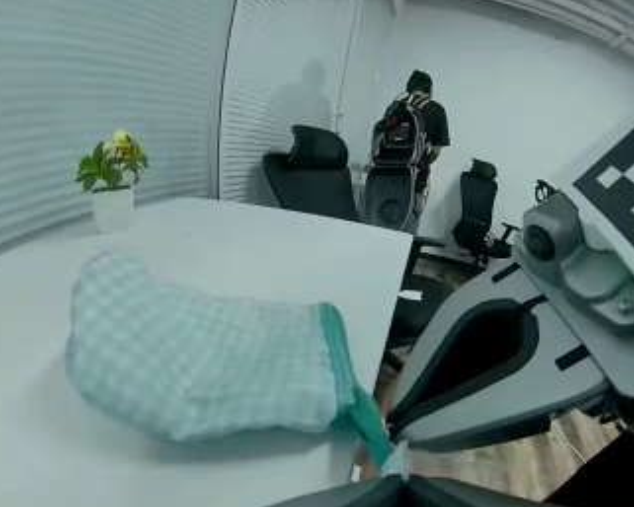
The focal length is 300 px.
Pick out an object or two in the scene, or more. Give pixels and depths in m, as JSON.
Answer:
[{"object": "zipper tape", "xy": [364, 417], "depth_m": 0.136}]

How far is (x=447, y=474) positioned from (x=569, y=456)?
2.078ft

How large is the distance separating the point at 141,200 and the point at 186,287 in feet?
1.643

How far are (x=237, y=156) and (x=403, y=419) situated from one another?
1.026 m

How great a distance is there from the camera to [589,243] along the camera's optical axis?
0.087 metres

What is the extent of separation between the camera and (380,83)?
8.647ft

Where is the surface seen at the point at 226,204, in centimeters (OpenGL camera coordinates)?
(-21.9, 12.1, -75.3)

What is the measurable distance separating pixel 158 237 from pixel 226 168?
55.8 centimetres

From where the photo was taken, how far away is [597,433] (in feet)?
2.817

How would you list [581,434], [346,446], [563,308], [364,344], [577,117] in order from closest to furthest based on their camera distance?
[563,308], [346,446], [364,344], [581,434], [577,117]

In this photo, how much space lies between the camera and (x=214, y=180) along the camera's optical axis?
0.937 m

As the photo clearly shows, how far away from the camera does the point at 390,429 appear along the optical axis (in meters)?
0.127

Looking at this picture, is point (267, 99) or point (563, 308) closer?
point (563, 308)

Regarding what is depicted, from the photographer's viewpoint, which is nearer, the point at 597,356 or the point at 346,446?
the point at 597,356

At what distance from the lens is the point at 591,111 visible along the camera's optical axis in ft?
7.264

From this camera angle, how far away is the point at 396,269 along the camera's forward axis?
1.352ft

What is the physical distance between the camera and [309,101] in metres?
1.420

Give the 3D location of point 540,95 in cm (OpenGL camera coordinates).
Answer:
(202.7, 171.6, -237.9)
